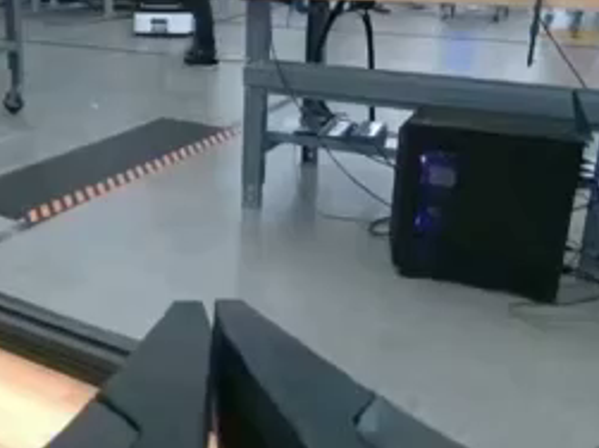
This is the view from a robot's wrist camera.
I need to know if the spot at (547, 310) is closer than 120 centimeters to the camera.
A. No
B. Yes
A
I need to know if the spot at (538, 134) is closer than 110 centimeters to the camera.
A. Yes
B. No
B
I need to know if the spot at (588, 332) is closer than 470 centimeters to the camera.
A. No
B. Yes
B
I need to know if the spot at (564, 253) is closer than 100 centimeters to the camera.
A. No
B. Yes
A
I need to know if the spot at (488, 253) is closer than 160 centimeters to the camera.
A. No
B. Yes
A
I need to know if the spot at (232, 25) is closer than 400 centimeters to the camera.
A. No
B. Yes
A
